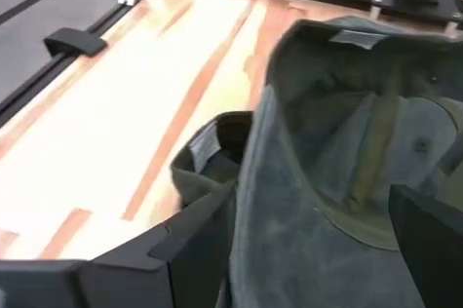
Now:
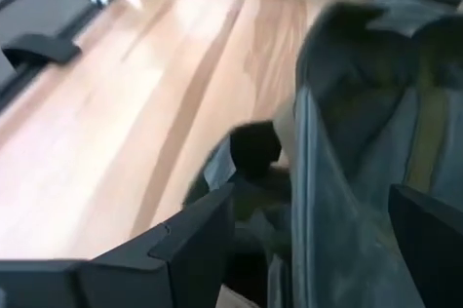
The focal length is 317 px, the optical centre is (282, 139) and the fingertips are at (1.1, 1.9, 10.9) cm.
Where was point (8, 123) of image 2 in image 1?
[44, 101]
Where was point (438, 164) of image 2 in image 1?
[384, 156]
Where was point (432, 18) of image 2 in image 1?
[383, 36]
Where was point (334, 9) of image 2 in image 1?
[298, 24]
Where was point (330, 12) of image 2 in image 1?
[295, 27]
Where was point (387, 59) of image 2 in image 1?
[359, 68]
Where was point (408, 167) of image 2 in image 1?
[360, 157]
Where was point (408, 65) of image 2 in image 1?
[379, 74]
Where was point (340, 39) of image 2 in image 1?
[310, 49]
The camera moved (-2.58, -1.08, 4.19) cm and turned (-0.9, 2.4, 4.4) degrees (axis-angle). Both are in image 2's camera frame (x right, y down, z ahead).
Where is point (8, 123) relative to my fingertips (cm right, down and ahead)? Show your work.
Same point in image 1: (44, 101)
Lens distortion: small
With the camera's turn undone = (44, 101) rotated by (0.9, -2.4, -4.4) degrees = (20, 114)
Shift in x = 20 - 8 = 12 px
Pixels from centre = 20 - 282 = -262 px
Depth = (focal length × move right - pixels from centre × move ahead) / shift = (317 × (-2.58) - (-262) × 4.19) / 12 = (-817.86 - (-1097.78)) / 12 = 279.92 / 12 = 23.3 cm
Right of the camera ≈ -20.5 cm
Down from the camera ≈ -1.2 cm
From the fingertips = (right, down, depth) - fingertips = (-20.5, -1.2, 23.3) - (1.1, 1.9, 10.9) = (-21.6, -3.1, 12.4) cm
Between the fingers? no
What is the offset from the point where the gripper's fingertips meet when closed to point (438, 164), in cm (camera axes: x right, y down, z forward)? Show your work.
Same point in image 1: (384, 156)
Lens distortion: small
With the camera's turn undone = (384, 156) rotated by (0.9, -2.4, -4.4) degrees = (370, 144)
Shift in x = 370 - 438 = -68 px
Pixels from centre = 370 - 282 = 88 px
Depth = (focal length × move right - pixels from centre × move ahead) / shift = (317 × (-2.58) - 88 × 4.19) / (-68) = (-817.86 - 368.72) / (-68) = -1186.58 / (-68) = 17.4 cm
Right of the camera = (x - centre x) × depth / focal length = (438 - 282) × 17.4 / 317 = 8.6 cm
Down from the camera = (y - centre y) × depth / focal length = (164 - 139) × 17.4 / 317 = 1.4 cm
From the fingertips = (right, down, depth) - fingertips = (8.6, 1.4, 17.4) - (1.1, 1.9, 10.9) = (7.5, -0.5, 6.5) cm
Between the fingers? no
